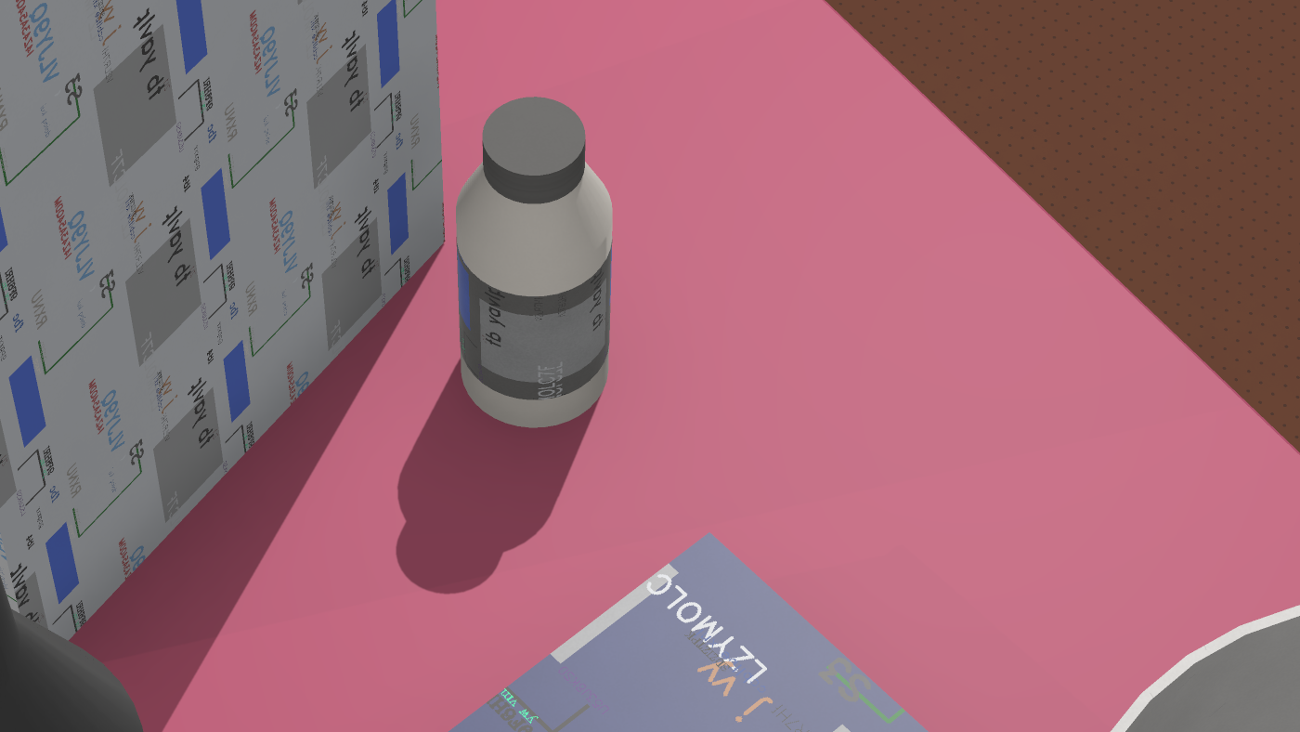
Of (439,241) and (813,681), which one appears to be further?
(439,241)

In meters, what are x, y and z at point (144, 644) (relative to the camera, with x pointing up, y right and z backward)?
(-0.083, -0.151, -0.988)

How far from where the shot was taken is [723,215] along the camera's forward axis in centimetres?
109.1

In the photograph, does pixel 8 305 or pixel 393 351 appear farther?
pixel 393 351

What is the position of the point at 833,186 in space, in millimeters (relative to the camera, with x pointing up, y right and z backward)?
(60, 61, -1100)

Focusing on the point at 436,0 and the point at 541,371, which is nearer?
the point at 541,371

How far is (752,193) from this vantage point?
43.19 inches

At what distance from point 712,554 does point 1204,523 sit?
16.1 cm

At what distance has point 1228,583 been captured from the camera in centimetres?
101.1

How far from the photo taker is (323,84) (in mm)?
952

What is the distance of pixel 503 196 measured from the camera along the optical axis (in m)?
0.966

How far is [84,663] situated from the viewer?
74.6 centimetres

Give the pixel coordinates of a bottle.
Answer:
(534,268)

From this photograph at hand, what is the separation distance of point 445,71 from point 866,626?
258 millimetres

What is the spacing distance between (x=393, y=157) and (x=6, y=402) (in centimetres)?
17.7

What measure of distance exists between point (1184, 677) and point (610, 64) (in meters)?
0.360

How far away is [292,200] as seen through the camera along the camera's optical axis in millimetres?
971

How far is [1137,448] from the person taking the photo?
1.040 metres
